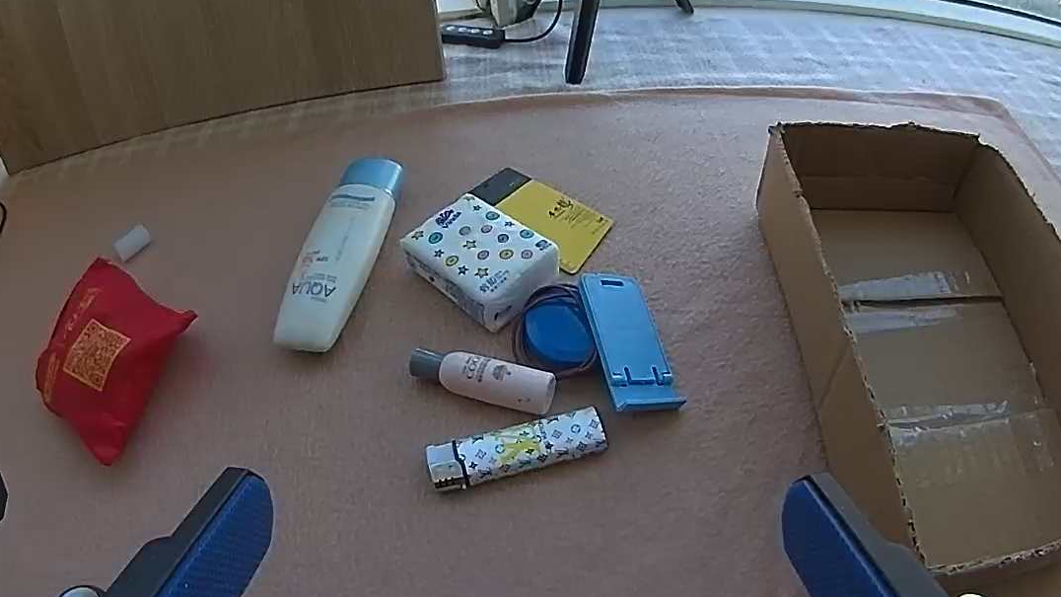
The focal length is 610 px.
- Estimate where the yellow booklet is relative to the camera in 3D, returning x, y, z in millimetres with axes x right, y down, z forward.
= (20, -50, 372)
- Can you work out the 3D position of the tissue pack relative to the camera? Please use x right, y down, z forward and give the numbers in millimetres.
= (-24, -19, 317)
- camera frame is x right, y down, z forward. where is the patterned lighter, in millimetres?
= (-3, 68, 265)
